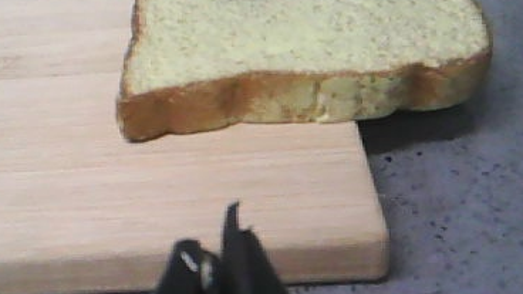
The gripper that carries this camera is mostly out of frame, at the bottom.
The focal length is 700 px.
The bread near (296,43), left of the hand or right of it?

right

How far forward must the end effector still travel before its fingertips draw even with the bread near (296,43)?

163 mm

